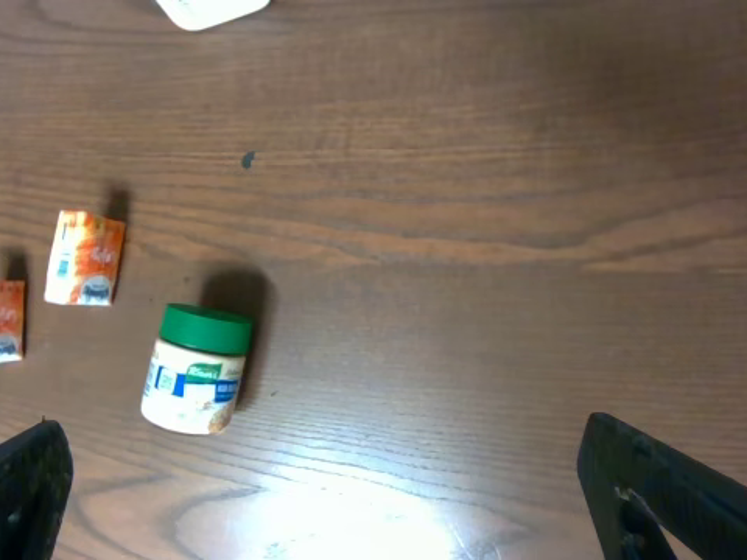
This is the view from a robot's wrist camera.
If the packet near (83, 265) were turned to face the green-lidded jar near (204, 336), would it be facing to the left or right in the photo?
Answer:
right
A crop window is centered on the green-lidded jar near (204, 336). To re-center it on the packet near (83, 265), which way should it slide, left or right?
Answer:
left
